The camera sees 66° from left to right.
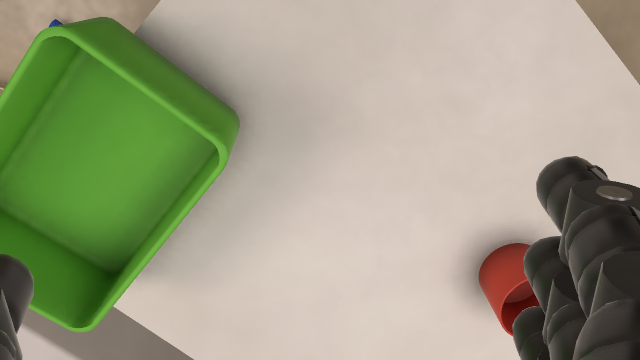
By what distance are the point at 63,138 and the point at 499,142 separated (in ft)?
1.566

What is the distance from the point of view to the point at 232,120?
1.615ft

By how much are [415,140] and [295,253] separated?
0.648ft

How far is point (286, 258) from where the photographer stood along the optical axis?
23.58 inches

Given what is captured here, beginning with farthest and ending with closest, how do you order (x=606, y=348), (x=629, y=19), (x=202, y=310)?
(x=629, y=19)
(x=202, y=310)
(x=606, y=348)

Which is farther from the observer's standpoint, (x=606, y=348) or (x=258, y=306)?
(x=258, y=306)

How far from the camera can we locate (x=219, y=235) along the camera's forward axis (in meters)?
0.583

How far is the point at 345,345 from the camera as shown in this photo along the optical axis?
65.5 cm

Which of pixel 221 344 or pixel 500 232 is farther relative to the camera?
pixel 221 344

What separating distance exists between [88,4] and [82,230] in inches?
33.61

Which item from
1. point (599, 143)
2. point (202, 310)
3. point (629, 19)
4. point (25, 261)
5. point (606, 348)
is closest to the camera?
point (606, 348)

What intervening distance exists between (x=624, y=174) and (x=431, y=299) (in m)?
0.274

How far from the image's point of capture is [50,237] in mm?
562

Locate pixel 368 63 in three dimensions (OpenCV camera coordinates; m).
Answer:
(0.051, -0.122, 0.513)

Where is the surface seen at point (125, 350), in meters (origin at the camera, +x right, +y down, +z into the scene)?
(-0.482, 0.422, 1.213)

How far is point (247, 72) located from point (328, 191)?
6.38 inches

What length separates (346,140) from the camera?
544 mm

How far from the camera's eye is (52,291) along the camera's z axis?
50.8 cm

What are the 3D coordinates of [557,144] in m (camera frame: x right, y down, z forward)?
(0.271, -0.040, 0.558)

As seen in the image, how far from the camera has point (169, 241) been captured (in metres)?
0.583

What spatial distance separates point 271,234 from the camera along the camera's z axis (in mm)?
585

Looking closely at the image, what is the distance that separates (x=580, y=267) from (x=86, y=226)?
57.1 cm
